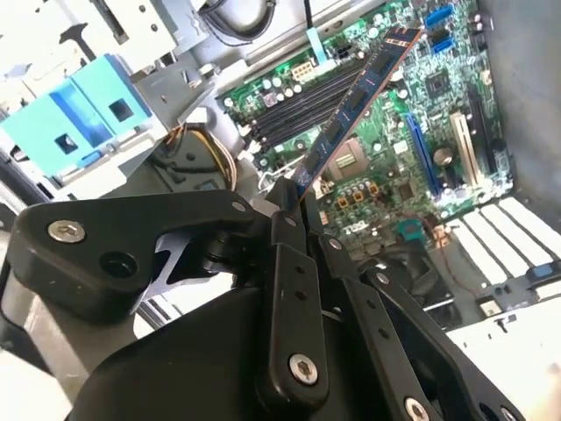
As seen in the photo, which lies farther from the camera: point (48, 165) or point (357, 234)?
When point (48, 165) and point (357, 234) are compared by camera distance, the farther is point (357, 234).
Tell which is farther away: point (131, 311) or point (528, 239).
Measured from the camera, the farther of point (131, 311) and point (528, 239) is point (528, 239).
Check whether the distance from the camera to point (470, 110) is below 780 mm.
Yes
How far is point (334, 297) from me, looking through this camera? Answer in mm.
From where the picture was taken, point (334, 297) is about 96 mm away.
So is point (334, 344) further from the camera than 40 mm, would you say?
Yes
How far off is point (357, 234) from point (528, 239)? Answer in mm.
A straight line from point (528, 239) to point (357, 234) would be 173 mm long.
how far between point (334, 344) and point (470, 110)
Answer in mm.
The vector from point (334, 344) to point (470, 110) has a length of 346 mm.
